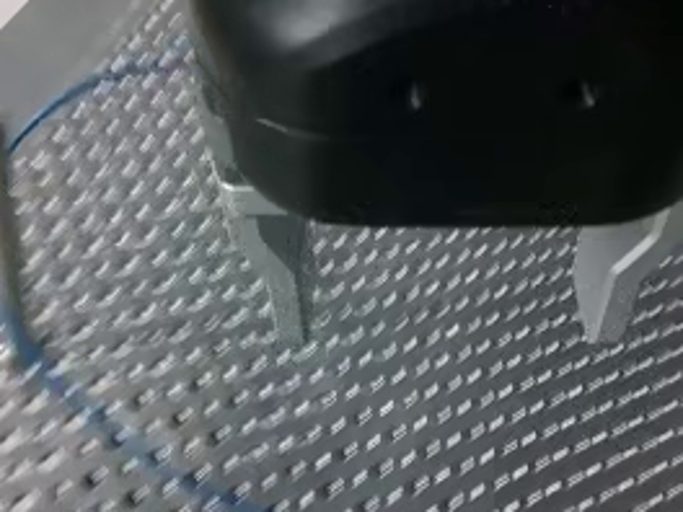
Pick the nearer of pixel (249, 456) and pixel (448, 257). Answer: pixel (249, 456)
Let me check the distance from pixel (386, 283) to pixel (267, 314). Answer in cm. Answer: 7.2
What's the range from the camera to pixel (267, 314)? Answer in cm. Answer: 41.5
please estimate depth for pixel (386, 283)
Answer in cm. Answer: 44.4
